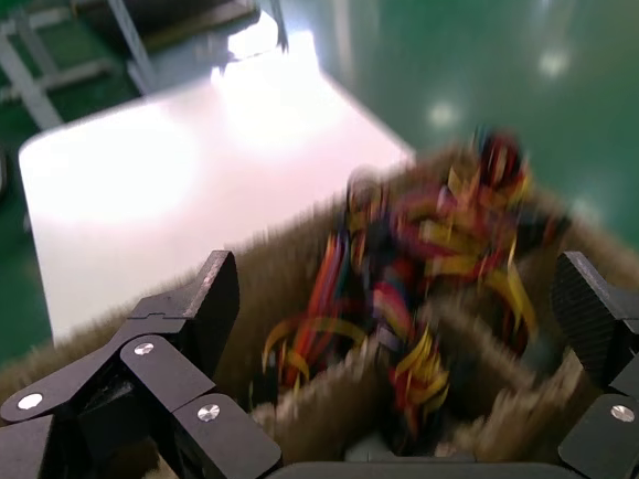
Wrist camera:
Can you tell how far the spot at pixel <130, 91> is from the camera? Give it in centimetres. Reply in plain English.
That's 204.7 centimeters.

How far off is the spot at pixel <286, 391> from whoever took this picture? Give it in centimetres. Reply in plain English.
Roughly 30.2 centimeters from the viewpoint.

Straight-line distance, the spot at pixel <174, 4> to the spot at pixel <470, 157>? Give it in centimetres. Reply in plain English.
148.8 centimeters

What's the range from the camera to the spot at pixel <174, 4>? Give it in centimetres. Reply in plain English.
Around 156.2 centimeters.

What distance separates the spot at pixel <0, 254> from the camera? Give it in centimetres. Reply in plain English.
152.2 centimeters.

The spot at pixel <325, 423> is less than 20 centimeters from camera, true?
nope

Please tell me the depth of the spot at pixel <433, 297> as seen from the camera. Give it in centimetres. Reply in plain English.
30.9 centimeters, roughly.

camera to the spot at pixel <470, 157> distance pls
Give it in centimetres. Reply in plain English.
About 37.0 centimeters.

